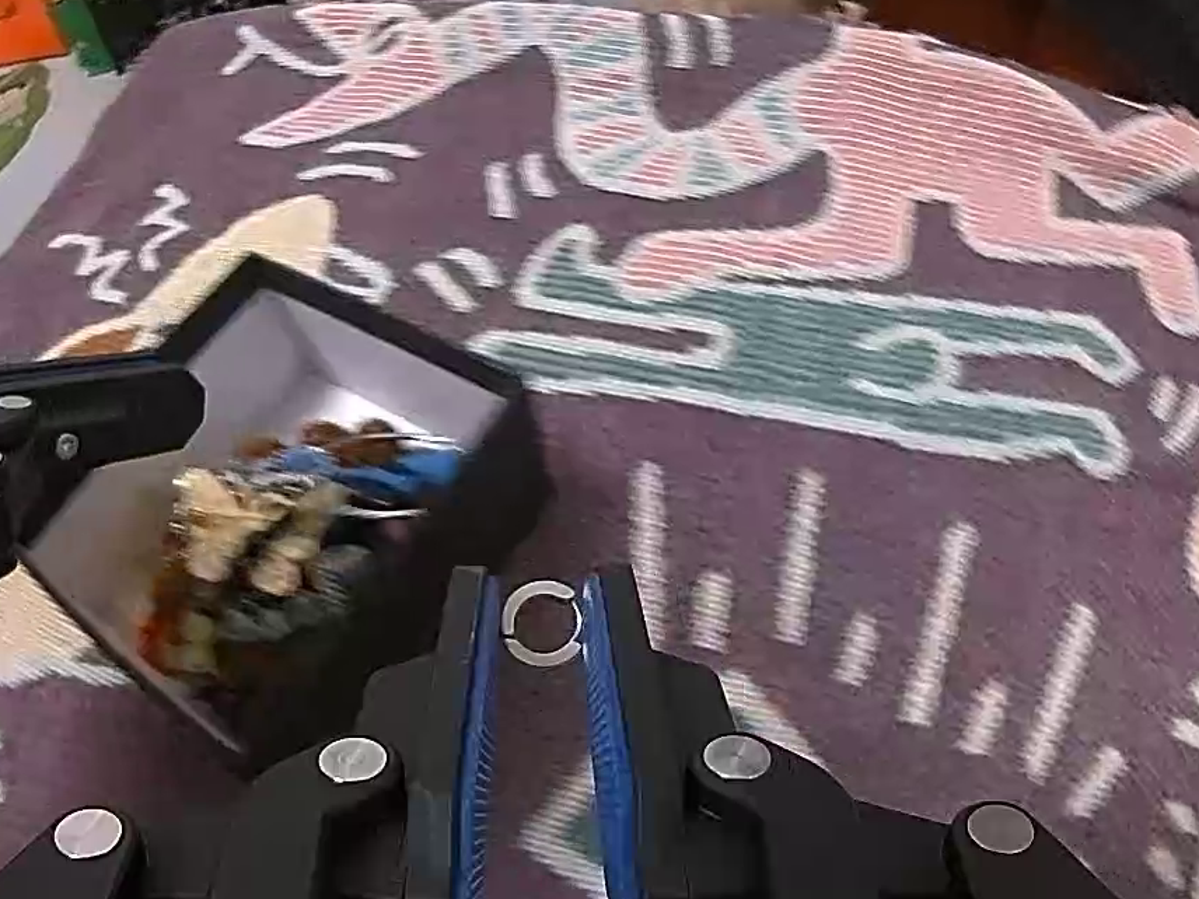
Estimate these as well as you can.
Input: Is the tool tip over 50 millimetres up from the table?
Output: yes
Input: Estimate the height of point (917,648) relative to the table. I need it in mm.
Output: 0 millimetres
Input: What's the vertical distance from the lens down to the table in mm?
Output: 225 millimetres
